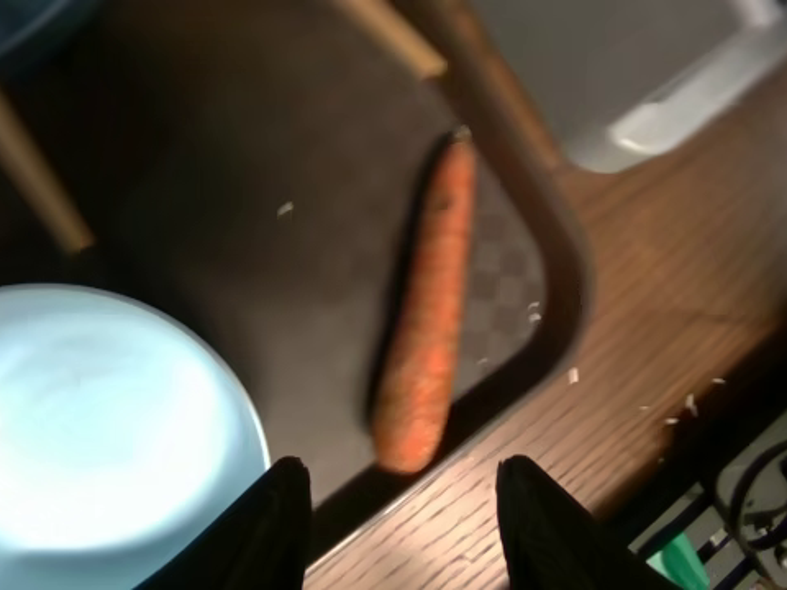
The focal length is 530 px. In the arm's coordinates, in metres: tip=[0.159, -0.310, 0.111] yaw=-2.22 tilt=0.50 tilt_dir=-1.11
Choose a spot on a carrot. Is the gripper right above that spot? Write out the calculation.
Carrot: pixel (412, 410)
Going straight down, the gripper lands at: (325, 378)
Offset right in the image ≈ 0.027 m
Offset up in the image ≈ -0.008 m
Image right, in the arm's axes = (cos(yaw), sin(yaw)) = (cos(-2.22), sin(-2.22)) = (-0.605, -0.797)
Image up, in the arm's axes = (-sin(yaw), cos(yaw)) = (0.797, -0.605)
Move = offset right * image right + offset up * image up = 0.027 * (-0.605, -0.797) + (-0.008) * (0.797, -0.605) = (-0.023, -0.017) m
Goal = tip + move = (0.159, -0.310) + (-0.023, -0.017) = (0.136, -0.327) m
Distance to move = sqrt((-0.023)^2 + (-0.017)^2) = 0.029 m
Lined up (within 0.02 m)? 0.029 >= 0.02, so no
